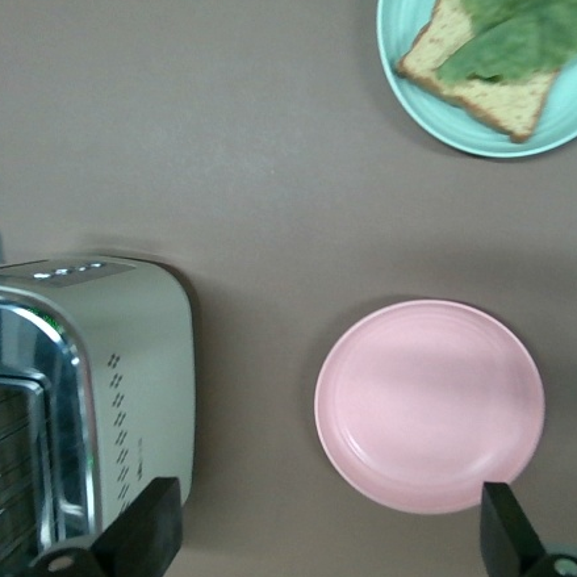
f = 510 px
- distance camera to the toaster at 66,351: 28.9 cm.
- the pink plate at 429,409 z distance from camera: 46.6 cm.
